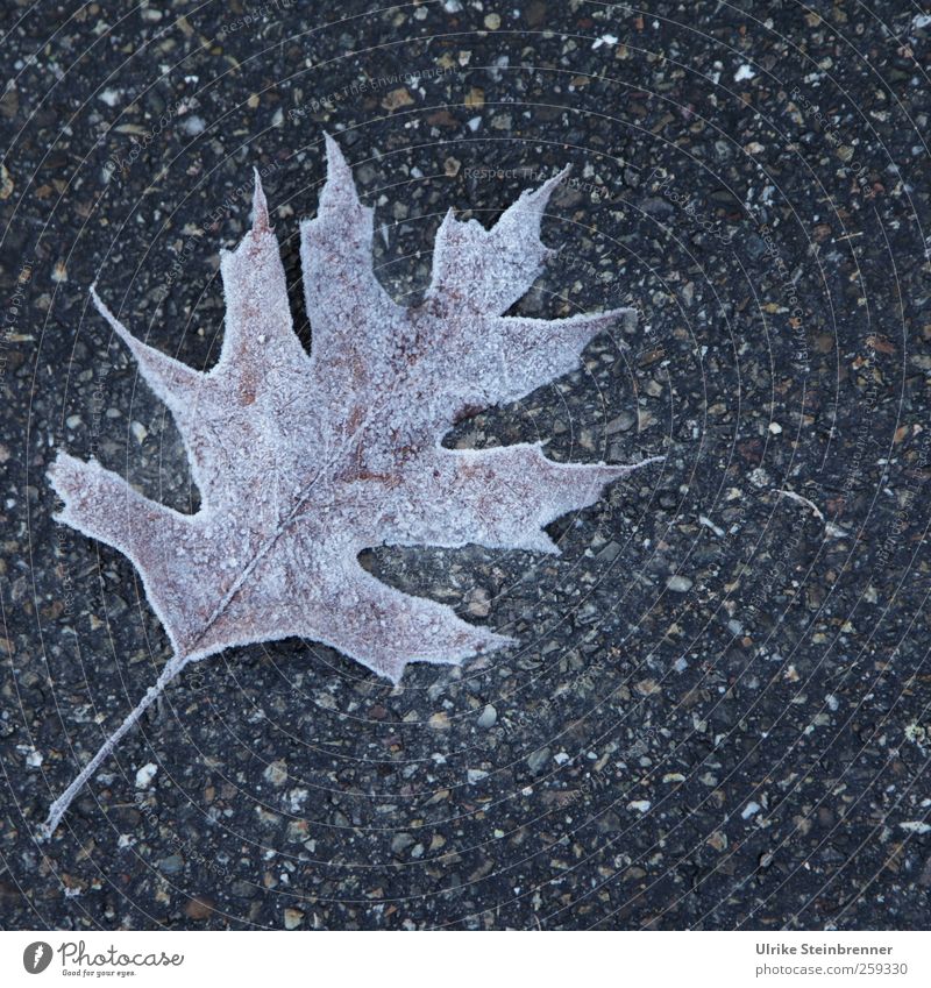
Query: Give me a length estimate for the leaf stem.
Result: around 47 mm
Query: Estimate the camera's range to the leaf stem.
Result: around 222 mm
